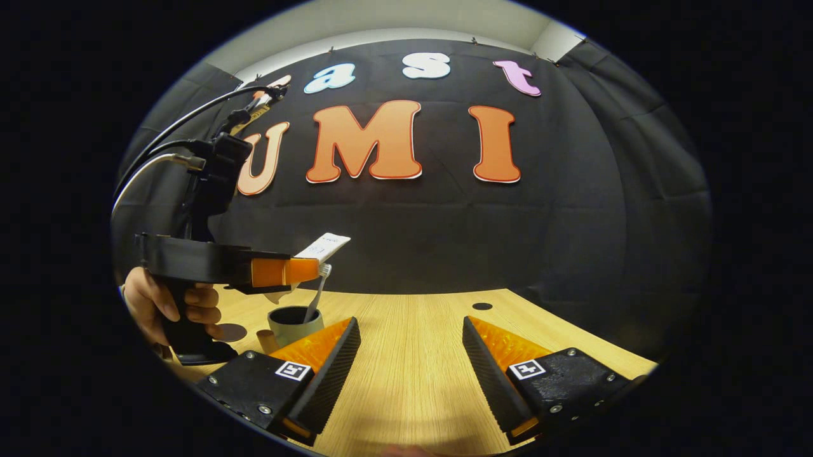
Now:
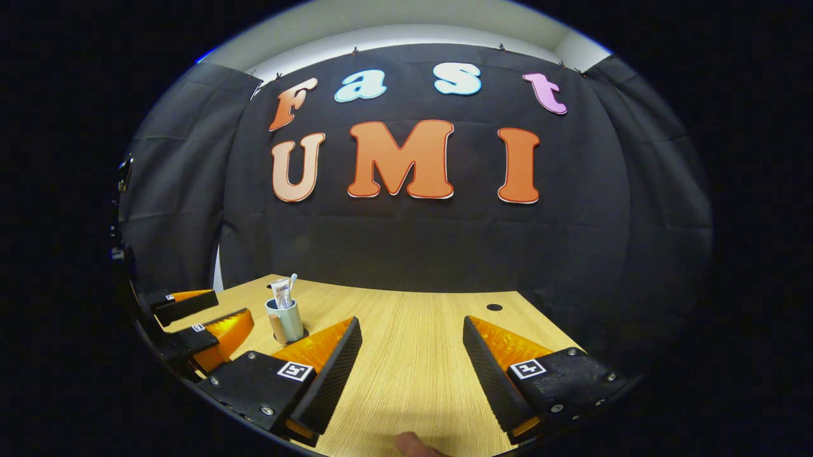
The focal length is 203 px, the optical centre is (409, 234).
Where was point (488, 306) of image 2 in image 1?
[474, 305]
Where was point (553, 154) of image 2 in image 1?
[531, 133]
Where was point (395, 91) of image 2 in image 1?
[363, 80]
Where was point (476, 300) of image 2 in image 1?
[459, 300]
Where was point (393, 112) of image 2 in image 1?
[359, 97]
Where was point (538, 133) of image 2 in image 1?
[512, 112]
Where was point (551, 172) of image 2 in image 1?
[531, 149]
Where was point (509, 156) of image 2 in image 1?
[483, 132]
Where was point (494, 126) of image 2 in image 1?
[464, 105]
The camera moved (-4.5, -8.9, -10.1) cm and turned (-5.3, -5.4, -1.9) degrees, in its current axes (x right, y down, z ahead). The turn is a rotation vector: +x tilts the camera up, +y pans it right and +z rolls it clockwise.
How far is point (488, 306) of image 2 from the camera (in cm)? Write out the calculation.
Same point in image 1: (474, 305)
Lens distortion: too large to triangulate
Depth by eye ≈ 56.0 cm
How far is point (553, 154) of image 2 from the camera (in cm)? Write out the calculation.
Same point in image 1: (531, 133)
Lens distortion: too large to triangulate
Depth by eye ≈ 50.5 cm
